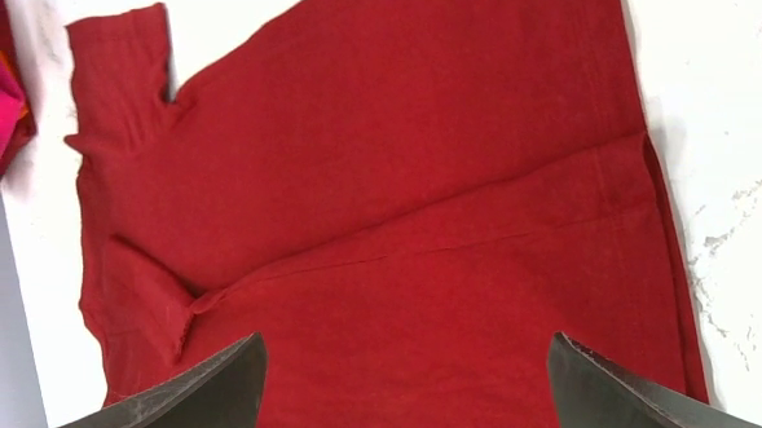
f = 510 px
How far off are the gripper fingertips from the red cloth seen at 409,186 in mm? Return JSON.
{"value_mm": 204}

